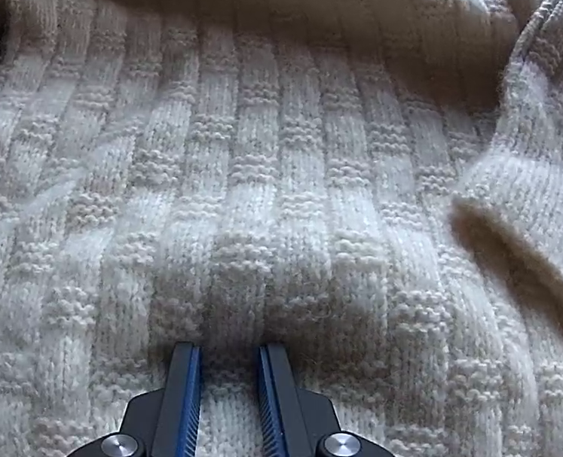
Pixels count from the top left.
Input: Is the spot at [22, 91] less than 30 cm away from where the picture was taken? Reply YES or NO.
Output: YES
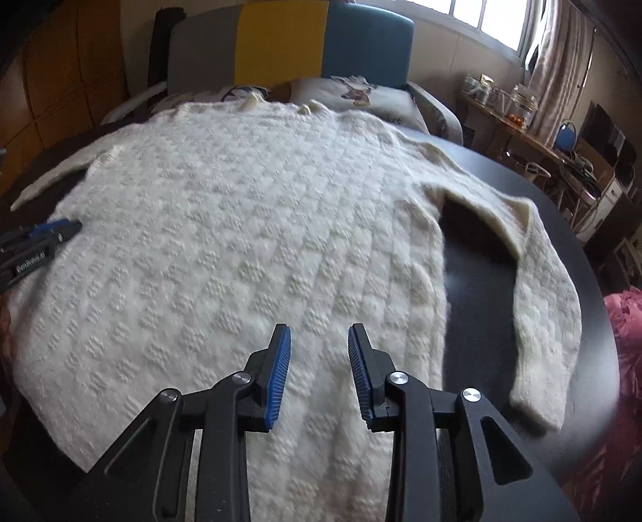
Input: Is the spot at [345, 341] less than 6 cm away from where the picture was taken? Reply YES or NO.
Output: NO
